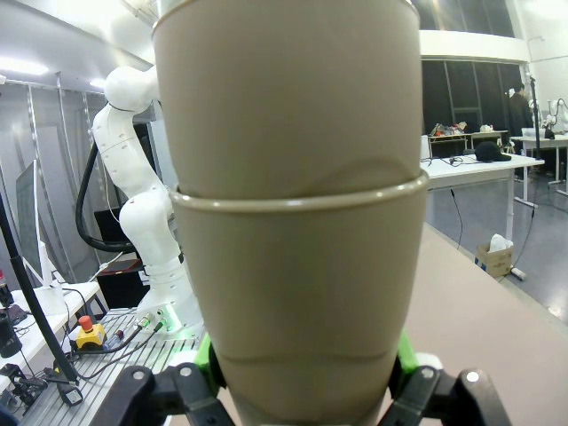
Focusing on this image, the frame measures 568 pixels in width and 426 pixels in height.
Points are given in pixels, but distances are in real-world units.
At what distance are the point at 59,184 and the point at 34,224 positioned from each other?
3.490 metres

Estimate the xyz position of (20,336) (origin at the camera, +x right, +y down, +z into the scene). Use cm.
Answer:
(-75.1, 32.0, 63.9)

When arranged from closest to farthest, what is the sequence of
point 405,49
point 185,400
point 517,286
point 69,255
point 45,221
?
point 405,49, point 185,400, point 517,286, point 45,221, point 69,255

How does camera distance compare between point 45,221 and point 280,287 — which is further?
point 45,221

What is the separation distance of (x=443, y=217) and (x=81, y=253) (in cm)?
474.3

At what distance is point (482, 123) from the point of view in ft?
18.016

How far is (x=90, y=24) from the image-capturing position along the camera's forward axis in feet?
6.681

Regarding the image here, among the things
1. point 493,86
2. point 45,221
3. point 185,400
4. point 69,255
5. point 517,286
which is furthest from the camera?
point 493,86

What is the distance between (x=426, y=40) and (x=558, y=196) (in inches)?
154.16

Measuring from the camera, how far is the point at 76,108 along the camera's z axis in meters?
3.750

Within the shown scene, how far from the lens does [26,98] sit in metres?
2.583

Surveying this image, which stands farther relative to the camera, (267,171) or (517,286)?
(517,286)

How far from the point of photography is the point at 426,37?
5.137 m

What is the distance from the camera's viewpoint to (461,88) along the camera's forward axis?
5353mm

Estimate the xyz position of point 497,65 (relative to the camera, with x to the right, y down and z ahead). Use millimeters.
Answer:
(4521, -3380, 5035)

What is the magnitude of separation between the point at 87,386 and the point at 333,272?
84.3 centimetres

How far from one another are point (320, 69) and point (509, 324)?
1.797 feet

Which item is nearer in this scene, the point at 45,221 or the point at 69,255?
the point at 45,221

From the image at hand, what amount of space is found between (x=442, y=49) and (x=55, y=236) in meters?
7.328

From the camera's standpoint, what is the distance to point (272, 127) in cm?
6.3

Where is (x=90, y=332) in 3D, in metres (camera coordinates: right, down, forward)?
(-0.575, 0.319, 0.782)

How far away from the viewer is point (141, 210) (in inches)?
28.13

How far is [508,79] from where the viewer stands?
5.079 metres
